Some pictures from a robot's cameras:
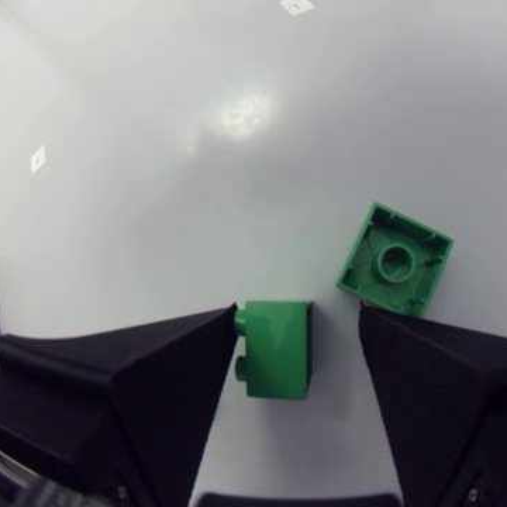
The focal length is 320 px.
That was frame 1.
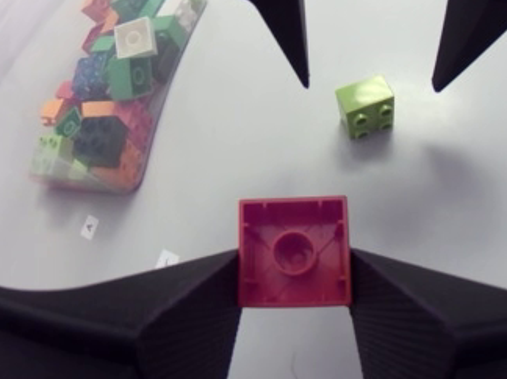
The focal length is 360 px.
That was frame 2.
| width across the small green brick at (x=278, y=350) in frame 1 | 2.2 cm. |
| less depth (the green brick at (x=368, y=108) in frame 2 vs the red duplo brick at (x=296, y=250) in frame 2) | The red duplo brick. |
